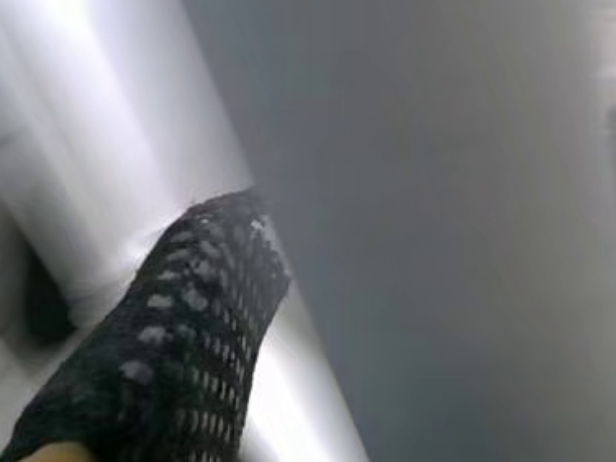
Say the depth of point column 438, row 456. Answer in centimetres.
6.6cm.
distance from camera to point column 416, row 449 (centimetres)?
6.6cm.
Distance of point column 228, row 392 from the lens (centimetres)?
7.5cm.
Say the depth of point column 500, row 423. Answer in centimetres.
6.6cm.
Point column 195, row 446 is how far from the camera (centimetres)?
7.3cm.
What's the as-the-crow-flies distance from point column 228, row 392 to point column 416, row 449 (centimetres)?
2.2cm.
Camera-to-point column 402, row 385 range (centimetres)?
6.3cm.
